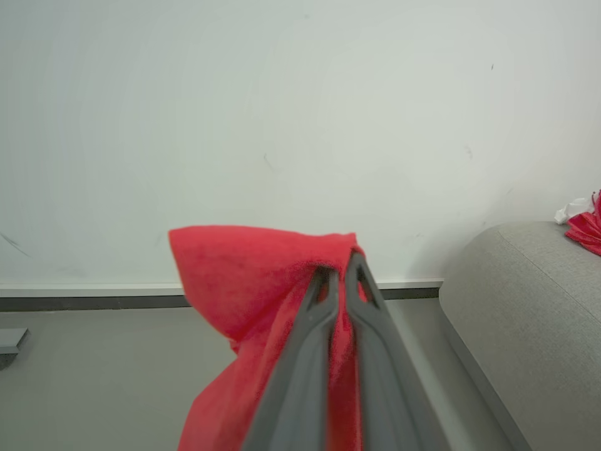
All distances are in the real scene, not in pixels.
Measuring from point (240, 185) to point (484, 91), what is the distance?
0.519m

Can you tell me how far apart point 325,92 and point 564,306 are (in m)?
0.526

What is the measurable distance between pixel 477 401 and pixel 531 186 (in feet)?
1.740

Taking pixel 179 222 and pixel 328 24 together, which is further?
pixel 179 222

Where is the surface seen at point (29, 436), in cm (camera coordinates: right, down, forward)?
(-43.5, 33.9, 49.6)

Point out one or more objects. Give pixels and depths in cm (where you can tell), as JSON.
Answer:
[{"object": "grey seat", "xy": [590, 339], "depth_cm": 37.5}, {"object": "red garment", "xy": [245, 282]}]

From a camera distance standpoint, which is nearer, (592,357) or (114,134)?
(592,357)

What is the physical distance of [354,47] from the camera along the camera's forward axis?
52.1 centimetres

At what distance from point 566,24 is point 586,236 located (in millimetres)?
406

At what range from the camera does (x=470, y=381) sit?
64.3cm

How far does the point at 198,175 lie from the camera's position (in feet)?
1.988

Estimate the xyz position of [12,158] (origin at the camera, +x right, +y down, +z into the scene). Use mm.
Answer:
(-482, -112, 551)

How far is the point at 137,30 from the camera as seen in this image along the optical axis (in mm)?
481

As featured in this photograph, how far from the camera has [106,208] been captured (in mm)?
616

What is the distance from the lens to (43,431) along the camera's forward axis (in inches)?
19.92

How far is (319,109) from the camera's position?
0.568 m

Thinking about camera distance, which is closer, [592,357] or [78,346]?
[592,357]

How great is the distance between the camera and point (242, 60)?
51.6 cm
